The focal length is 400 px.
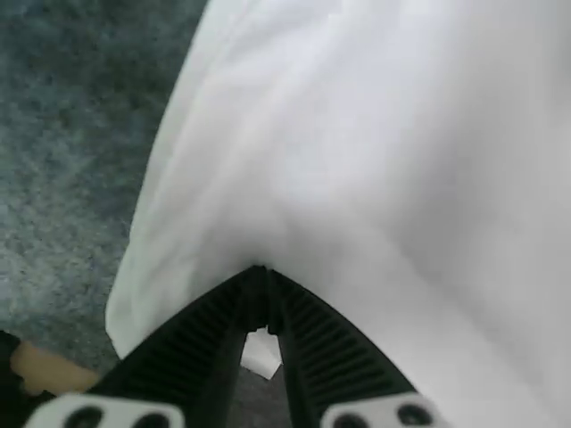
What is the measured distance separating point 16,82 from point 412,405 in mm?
117

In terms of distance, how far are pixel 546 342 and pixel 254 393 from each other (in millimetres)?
114

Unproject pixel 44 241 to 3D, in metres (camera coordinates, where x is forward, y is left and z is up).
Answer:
(0.124, 0.077, -0.008)

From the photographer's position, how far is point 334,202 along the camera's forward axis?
119 millimetres

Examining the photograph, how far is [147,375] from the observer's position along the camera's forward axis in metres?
0.084

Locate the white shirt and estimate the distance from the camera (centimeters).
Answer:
(376, 134), 11.0 centimeters

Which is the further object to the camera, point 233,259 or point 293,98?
point 233,259

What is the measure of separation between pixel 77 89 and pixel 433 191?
100 millimetres

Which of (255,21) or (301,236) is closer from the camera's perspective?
(255,21)

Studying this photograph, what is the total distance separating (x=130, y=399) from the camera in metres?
0.077

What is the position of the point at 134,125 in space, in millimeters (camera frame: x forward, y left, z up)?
(106, 42, 24)

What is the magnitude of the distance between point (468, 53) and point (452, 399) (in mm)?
130

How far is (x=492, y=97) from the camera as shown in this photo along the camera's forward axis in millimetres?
104

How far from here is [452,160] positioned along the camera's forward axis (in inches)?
4.48

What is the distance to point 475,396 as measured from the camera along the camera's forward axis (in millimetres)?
161

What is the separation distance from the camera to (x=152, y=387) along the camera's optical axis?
81 millimetres

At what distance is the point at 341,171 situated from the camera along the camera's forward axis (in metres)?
0.116
